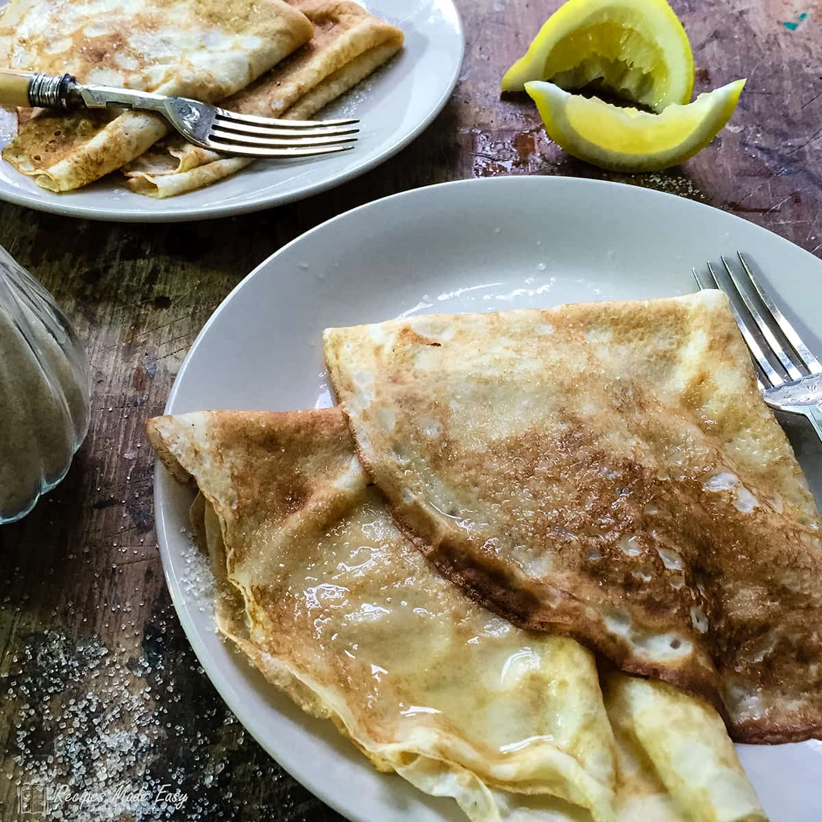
Question: camera to the squeezed lemon wedge @ <632, 127> distance pls
Answer: 39.1 cm

Question: Looking at this photo, would you say pixel <704, 257> is nearer to the camera than pixel <496, 624>?
Answer: no

Question: Estimate depth: pixel <244, 118>.
Answer: 38.6 cm

Question: Estimate how far from the lens pixel <146, 626> is.
Answer: 30.7 cm

Question: How far is it from pixel <704, 257> over to the squeezed lemon wedge @ <632, 127>?
Answer: 6.1 cm

